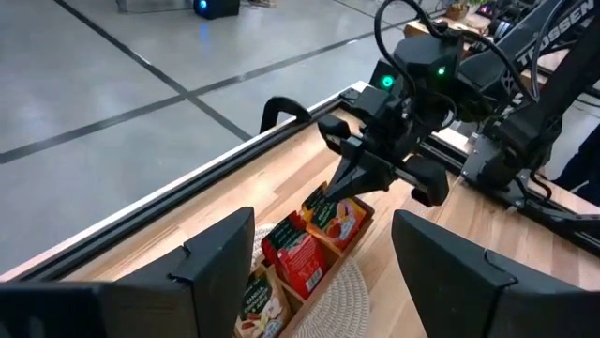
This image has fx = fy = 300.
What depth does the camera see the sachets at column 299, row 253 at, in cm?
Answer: 33.8
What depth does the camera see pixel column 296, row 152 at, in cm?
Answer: 57.4
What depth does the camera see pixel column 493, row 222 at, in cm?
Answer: 55.3
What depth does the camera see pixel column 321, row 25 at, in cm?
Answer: 386.9
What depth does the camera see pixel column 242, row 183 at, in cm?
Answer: 48.7
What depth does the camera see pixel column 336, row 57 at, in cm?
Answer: 318.2
